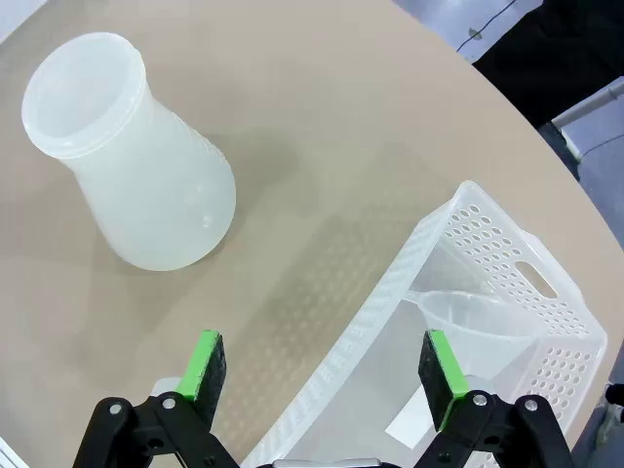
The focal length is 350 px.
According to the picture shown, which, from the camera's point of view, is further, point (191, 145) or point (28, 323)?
point (28, 323)

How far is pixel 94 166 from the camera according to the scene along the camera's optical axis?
0.104 metres

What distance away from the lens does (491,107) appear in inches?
12.67

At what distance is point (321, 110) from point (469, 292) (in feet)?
0.673

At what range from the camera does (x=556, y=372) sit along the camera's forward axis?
262mm

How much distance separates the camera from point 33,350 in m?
0.216

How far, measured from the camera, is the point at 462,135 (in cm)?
30.9

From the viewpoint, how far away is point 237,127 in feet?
0.885

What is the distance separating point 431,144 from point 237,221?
18.4 centimetres

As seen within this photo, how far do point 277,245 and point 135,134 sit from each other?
6.56 inches

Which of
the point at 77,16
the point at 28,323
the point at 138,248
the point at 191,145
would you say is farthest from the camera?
the point at 77,16

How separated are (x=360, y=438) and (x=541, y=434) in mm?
218

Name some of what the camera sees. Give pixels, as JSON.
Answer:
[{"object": "clear funnel", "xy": [483, 323]}]

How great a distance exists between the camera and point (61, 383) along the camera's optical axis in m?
0.218

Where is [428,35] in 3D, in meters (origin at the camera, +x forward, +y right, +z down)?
(0.319, 0.122, -0.218)

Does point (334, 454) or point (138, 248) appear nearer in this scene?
point (138, 248)

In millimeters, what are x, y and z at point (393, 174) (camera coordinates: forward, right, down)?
(289, 67, -55)

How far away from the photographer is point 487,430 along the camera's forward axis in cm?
8.3
